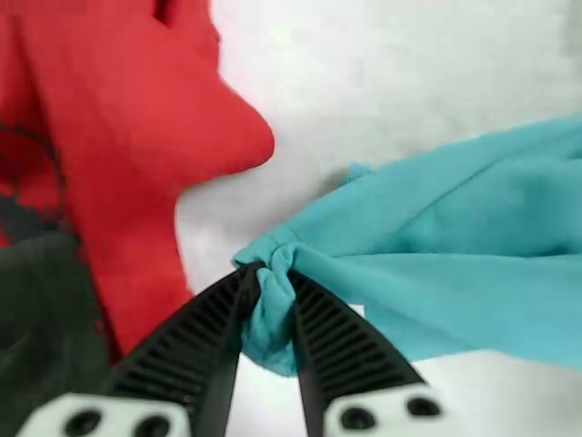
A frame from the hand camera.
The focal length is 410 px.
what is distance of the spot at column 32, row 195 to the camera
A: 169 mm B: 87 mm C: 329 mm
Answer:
A
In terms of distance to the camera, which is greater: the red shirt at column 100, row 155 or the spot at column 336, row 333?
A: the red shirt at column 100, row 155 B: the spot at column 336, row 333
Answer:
A
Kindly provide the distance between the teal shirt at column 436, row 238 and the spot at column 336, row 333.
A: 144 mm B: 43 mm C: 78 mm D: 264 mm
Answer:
C
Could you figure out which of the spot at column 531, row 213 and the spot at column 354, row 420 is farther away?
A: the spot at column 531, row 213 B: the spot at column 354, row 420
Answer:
A
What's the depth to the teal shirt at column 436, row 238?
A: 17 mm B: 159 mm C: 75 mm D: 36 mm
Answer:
B
